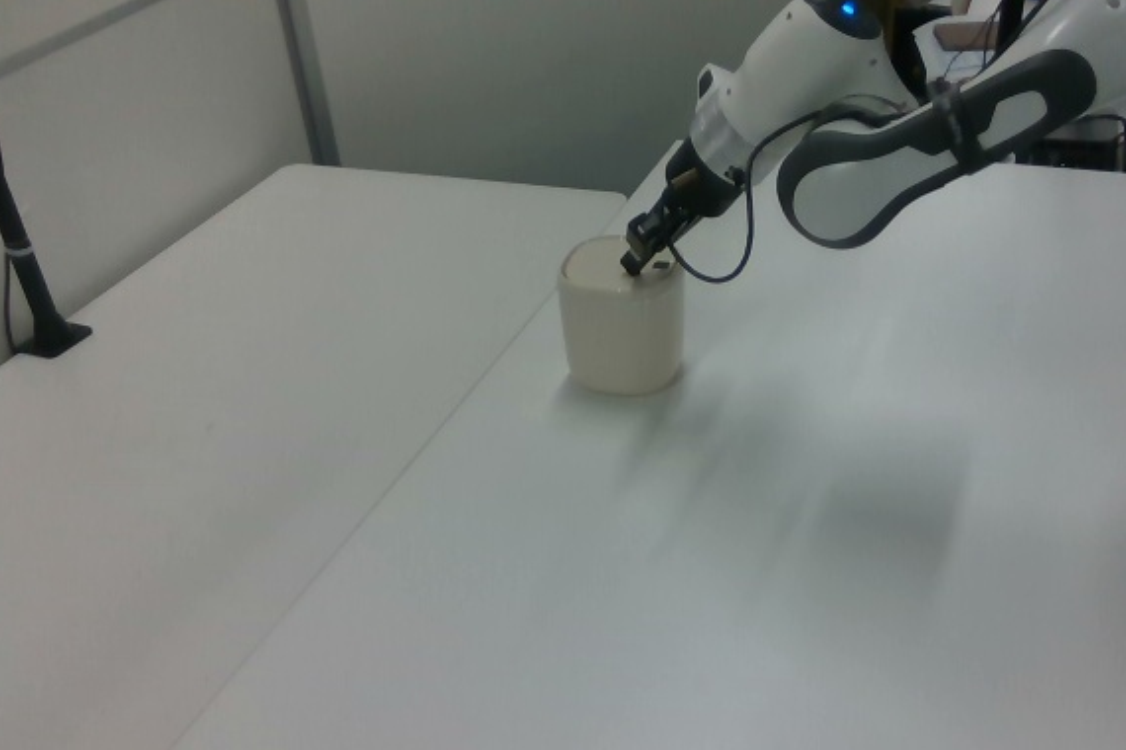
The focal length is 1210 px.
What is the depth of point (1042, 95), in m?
0.90
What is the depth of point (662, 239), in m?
1.21
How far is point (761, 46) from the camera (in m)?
1.03
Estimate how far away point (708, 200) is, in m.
1.14
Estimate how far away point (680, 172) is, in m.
1.13
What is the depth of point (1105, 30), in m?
0.88
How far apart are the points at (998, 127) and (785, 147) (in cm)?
21.7
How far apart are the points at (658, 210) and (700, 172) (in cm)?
5.7
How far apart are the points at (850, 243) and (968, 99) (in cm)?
15.1
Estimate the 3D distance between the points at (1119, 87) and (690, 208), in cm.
39.2
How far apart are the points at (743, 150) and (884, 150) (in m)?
0.16
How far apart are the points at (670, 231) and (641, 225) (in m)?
0.04
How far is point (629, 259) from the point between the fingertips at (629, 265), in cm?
2.2
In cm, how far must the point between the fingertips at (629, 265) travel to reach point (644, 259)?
3.1
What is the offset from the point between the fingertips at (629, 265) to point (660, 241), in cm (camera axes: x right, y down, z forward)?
3.0, -1.4, -6.1
